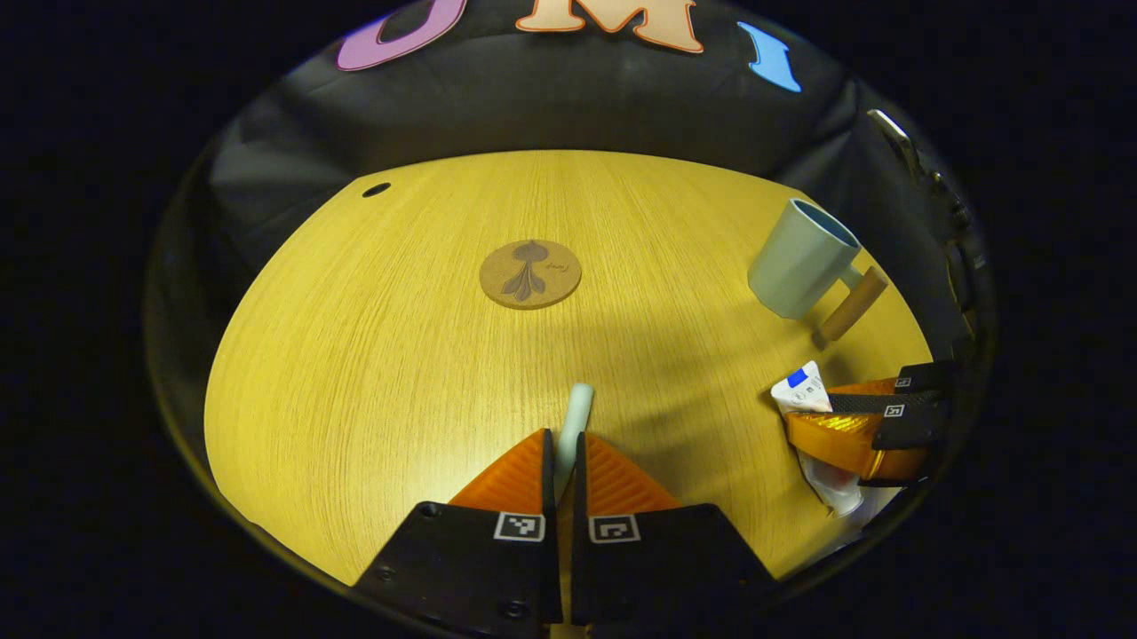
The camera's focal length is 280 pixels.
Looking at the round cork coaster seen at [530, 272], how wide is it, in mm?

roughly 79 millimeters

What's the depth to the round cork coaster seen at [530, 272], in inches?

roughly 8.4 inches

